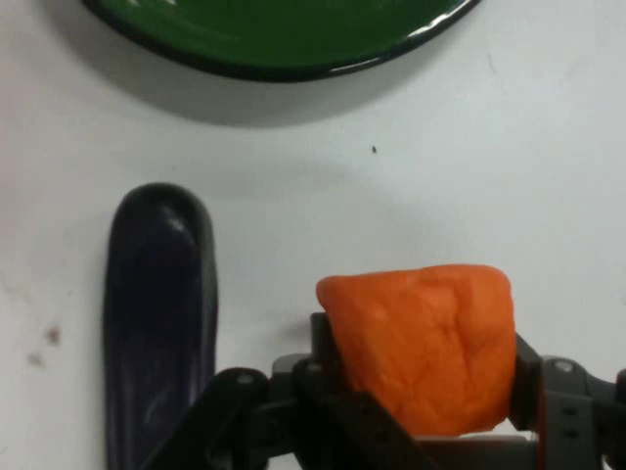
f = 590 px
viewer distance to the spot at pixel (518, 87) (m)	0.263
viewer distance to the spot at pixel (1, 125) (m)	0.254
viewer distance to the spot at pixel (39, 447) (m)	0.243
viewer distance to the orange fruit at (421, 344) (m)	0.140
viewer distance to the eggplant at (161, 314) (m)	0.208
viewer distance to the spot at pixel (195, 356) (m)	0.210
